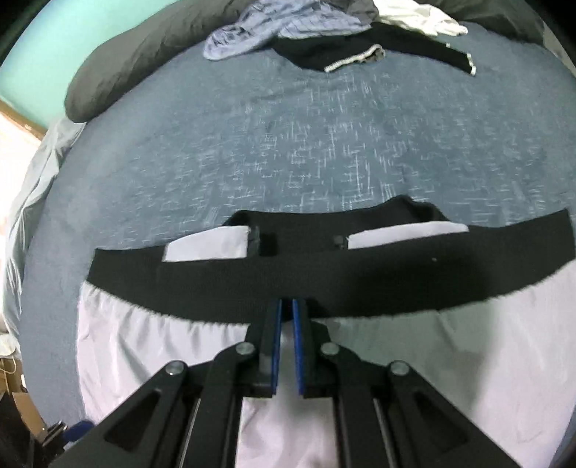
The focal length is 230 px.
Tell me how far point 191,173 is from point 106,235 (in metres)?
0.174

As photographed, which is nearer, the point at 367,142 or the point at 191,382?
the point at 191,382

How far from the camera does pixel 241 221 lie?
0.179 m

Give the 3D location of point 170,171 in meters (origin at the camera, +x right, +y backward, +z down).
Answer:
(-0.151, -0.258, -0.083)

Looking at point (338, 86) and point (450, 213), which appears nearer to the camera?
point (450, 213)

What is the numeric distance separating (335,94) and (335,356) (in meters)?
0.266

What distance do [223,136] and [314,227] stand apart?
0.175 meters

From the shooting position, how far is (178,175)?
0.816 feet

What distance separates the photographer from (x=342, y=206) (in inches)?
6.86

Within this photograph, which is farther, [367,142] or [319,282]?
[367,142]

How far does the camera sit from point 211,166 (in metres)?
0.236

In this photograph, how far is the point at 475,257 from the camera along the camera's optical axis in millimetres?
112

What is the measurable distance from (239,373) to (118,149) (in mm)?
511

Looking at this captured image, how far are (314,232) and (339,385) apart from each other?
0.112 meters

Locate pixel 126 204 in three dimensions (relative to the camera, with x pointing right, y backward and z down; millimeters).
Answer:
(-234, -267, -48)

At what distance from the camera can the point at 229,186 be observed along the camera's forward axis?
0.216 meters

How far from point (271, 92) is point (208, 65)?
25.9 centimetres

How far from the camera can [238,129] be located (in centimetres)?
24.9

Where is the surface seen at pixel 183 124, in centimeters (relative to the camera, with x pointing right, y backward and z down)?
(-16.0, -29.7, -17.2)

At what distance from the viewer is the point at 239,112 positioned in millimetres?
263

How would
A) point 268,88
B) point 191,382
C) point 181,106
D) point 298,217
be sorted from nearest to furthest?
point 191,382 → point 298,217 → point 268,88 → point 181,106

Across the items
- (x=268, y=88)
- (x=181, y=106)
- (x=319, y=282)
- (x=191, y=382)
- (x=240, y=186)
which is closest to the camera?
(x=191, y=382)

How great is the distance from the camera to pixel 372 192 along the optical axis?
17.2cm
